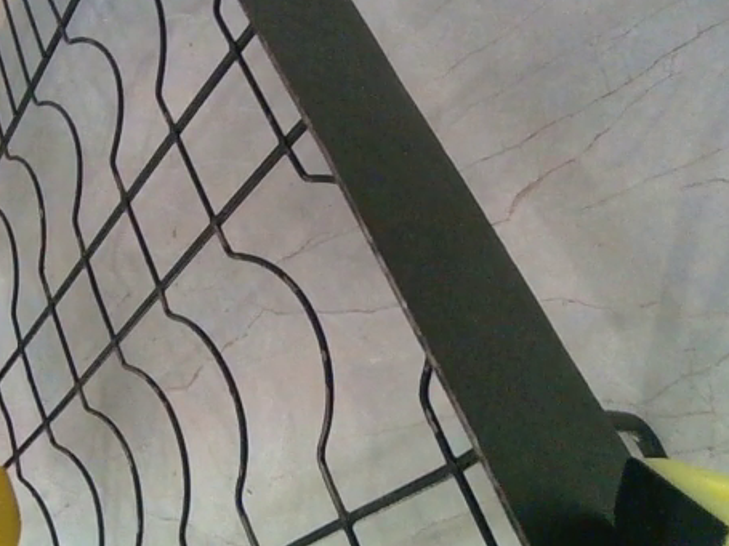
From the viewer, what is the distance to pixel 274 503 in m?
0.21

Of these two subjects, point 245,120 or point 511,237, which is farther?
point 245,120

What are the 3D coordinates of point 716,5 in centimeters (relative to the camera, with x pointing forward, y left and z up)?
(12.8, -6.9, 5.3)

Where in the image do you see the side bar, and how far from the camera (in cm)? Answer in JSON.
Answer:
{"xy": [441, 242], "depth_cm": 10.7}

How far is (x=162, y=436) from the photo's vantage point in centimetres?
24.4

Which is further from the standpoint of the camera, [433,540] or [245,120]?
[245,120]

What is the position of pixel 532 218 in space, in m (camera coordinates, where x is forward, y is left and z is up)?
(0.152, -0.039, 0.013)

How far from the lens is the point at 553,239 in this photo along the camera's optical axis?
0.15 metres

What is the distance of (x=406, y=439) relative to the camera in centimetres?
17.4

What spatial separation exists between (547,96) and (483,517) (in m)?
0.10

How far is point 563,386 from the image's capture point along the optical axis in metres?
0.11

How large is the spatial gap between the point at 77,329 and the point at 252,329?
12.2cm

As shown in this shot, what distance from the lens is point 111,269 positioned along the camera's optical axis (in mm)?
266

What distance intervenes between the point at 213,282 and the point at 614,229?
136 millimetres

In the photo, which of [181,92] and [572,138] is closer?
[572,138]

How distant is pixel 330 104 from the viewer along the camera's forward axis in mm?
109

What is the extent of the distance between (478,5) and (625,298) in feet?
0.26

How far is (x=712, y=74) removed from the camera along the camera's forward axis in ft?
0.42
